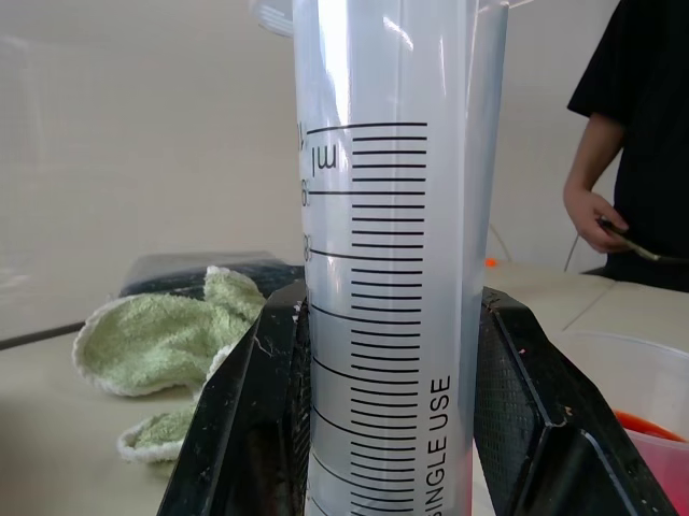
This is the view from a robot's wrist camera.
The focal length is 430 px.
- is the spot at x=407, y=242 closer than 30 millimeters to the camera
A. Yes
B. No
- B
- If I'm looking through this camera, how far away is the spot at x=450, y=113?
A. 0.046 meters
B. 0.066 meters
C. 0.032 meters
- B
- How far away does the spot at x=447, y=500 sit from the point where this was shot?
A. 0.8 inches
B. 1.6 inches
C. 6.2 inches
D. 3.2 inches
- D
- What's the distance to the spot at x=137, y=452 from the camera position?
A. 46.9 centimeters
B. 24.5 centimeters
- B
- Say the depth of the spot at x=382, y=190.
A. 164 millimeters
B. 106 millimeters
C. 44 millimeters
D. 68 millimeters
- D
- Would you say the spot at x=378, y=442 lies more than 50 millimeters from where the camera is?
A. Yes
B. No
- A
